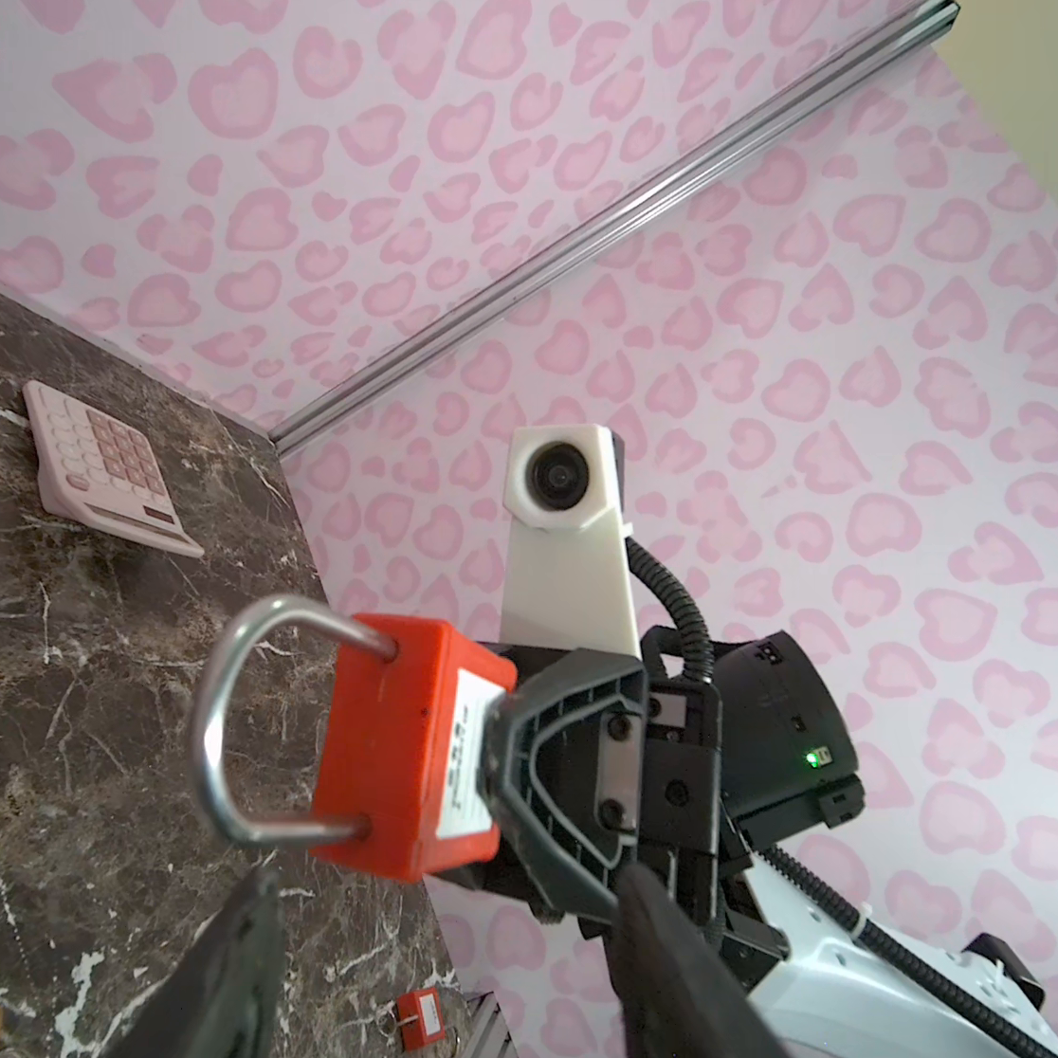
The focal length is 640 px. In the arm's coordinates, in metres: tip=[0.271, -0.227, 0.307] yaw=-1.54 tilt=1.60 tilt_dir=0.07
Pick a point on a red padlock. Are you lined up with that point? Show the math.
Red padlock: at (404, 748)
Where the gripper would land if lowered vertically: left of the image
Error right in the image: about -0.014 m, ignoring height (the point only appears right of the landing spot because of the viewpoint)
Error up in the image: about 0.016 m
Image right, in the arm's axes = (cos(yaw), sin(yaw)) = (cos(-1.54), sin(-1.54)) = (0.031, -1.000)
Image up, in the arm's axes = (-sin(yaw), cos(yaw)) = (1.000, 0.031)
Move = error right * image right + error up * image up = -0.014 * (0.031, -1.000) + 0.016 * (1.000, 0.031) = (0.016, 0.014) m
Goal = tip + move = (0.271, -0.227) + (0.016, 0.014) = (0.287, -0.213) m
Length of the move = sqrt(0.016^2 + 0.014^2) = 0.021 m
Lined up (within 0.02 m)? 0.021 >= 0.02, so no
